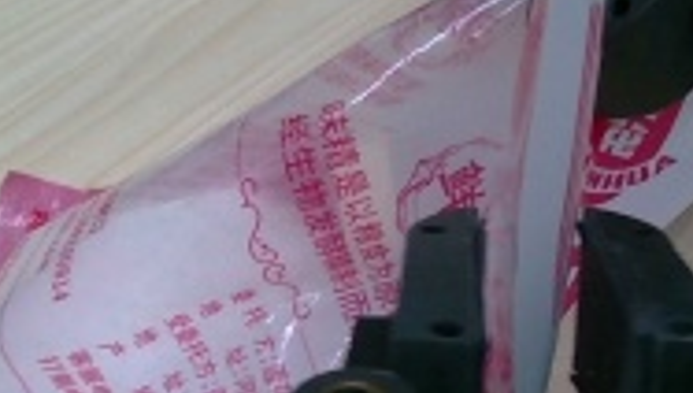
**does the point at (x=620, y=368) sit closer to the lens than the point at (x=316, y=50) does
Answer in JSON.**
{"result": true}

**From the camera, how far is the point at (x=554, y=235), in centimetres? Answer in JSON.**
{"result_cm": 9.2}

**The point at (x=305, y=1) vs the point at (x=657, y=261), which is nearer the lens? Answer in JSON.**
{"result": "point at (x=657, y=261)"}

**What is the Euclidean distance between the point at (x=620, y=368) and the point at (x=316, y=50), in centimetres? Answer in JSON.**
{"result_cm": 20.8}

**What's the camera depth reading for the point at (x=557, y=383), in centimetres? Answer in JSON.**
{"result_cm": 17.9}

